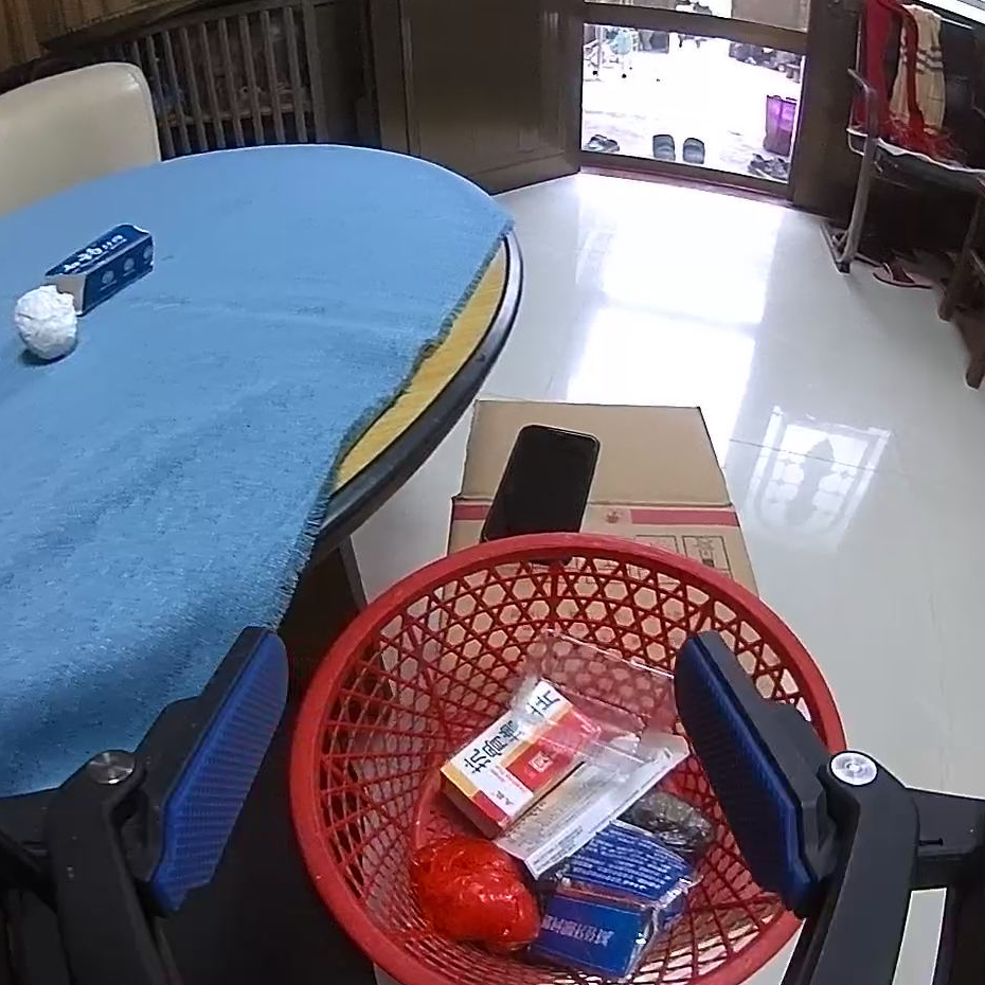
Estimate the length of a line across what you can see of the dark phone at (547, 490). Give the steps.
Real size ~ 7.3 cm
Endpoints: (501, 479), (587, 500)
Size in the image = sqrt((587 - 501)**2 + (500 - 479)**2) = 89 px
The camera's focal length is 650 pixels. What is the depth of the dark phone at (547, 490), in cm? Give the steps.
Depth = focal length * real size / size in the image = 650 * 7.3 / 89 = 53.3 cm
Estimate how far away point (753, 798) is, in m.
0.076
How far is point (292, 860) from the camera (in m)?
0.224
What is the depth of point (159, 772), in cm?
7.4
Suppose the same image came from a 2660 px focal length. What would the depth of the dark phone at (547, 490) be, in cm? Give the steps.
Depth = focal length * real size / size in the image = 2660 * 7.3 / 89 = 218.2 cm
